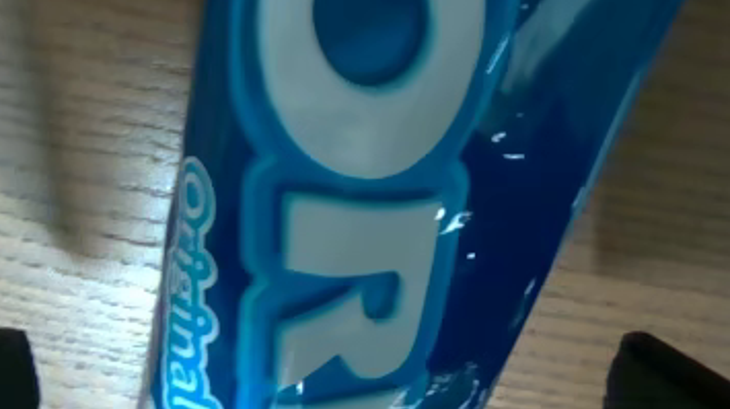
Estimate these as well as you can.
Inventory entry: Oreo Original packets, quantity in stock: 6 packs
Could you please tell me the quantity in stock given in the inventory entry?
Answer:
6 packs
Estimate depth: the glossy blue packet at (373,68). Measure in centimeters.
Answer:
approximately 6.0 cm
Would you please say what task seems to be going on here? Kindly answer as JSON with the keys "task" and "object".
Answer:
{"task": "approaching an item, possibly to grasp it", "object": "Oreo packet"}
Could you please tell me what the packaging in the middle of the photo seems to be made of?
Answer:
It seems to be made of thin, shiny plastic film.
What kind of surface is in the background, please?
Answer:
A light, wood-grained surface
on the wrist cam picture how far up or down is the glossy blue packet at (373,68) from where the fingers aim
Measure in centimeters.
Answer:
5.1 cm up
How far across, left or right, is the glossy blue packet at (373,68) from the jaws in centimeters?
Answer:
0.6 cm to the right
